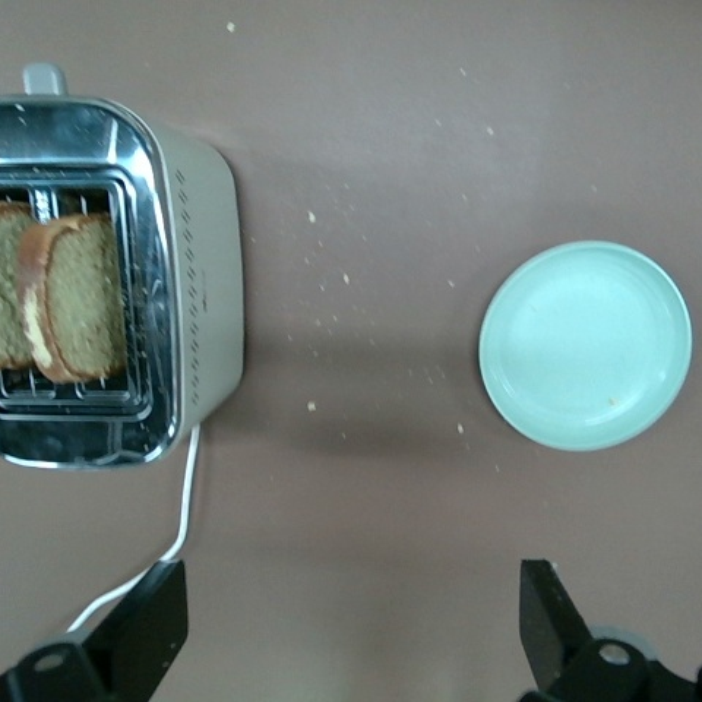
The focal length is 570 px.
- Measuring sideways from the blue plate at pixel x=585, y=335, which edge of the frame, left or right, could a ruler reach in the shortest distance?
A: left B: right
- B
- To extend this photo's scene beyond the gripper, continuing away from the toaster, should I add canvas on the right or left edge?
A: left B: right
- B
